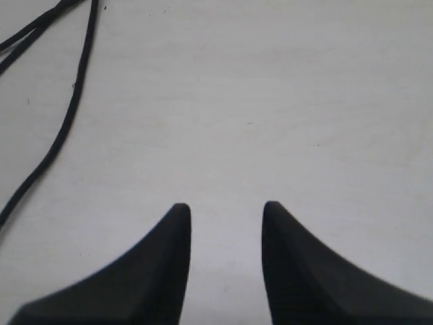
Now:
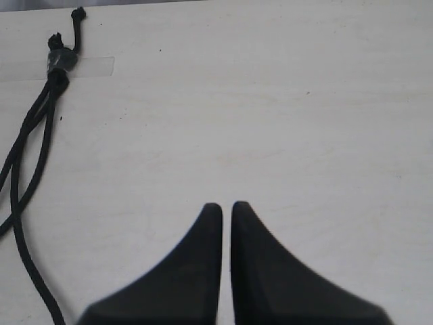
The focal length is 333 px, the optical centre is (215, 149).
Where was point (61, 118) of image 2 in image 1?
[105, 7]
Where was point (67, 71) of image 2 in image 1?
out of view
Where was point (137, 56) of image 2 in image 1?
out of view
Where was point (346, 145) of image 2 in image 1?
[399, 48]
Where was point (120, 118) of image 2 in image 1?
[165, 11]
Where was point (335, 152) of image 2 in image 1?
[388, 54]
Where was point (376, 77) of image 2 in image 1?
out of view
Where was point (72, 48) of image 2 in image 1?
out of view
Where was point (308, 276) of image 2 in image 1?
on the gripper
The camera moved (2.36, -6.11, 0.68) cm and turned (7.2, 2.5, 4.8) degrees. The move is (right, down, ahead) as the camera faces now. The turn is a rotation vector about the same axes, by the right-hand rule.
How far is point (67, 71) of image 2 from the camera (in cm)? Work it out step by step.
Match in image 1: out of view, so can't triangulate
Depth by eye ~ 39.3 cm
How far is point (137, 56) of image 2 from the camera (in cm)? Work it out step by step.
Match in image 1: out of view, so can't triangulate
Depth by eye ~ 40.4 cm
